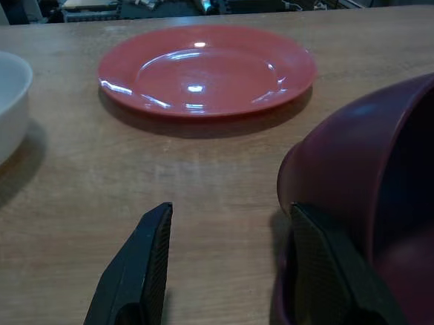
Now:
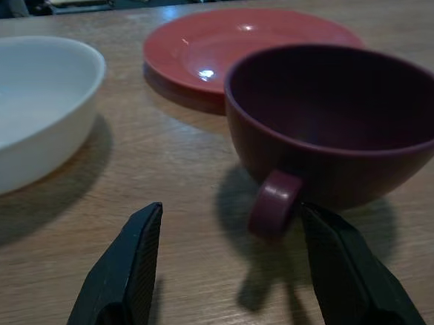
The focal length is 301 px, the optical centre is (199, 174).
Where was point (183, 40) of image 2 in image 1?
[145, 55]
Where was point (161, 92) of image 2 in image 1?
[108, 107]
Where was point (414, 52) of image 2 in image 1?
[372, 76]
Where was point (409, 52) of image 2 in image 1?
[368, 76]
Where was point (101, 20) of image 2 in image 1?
[79, 31]
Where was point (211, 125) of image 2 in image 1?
[144, 144]
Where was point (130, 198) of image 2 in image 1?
[41, 215]
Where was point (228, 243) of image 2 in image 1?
hidden
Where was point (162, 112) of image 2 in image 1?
[102, 128]
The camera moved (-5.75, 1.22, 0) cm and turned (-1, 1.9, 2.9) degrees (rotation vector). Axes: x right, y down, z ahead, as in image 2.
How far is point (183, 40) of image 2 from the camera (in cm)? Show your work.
Same point in image 1: (145, 55)
Lens distortion: small
With the camera's turn undone = (145, 55) rotated by (1, -1.9, -2.9) degrees = (128, 51)
Shift in x = 128 - 183 = -55 px
Pixels from centre = 128 - 199 = -71 px
Depth = (focal length * move right - pixels from centre * move ahead) / shift = (301 * (-5.75) - (-71) * 0) / (-55) = (-1730.75 - 0) / (-55) = -1730.75 / (-55) = 31.5 cm
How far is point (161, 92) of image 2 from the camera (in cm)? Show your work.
Same point in image 1: (108, 107)
Lens distortion: small
With the camera's turn undone = (108, 107) rotated by (1, -1.9, -2.9) degrees = (93, 106)
Shift in x = 93 - 161 = -68 px
Pixels from centre = 93 - 199 = -106 px
Depth = (focal length * move right - pixels from centre * move ahead) / shift = (301 * (-5.75) - (-106) * 0) / (-68) = (-1730.75 - 0) / (-68) = -1730.75 / (-68) = 25.5 cm
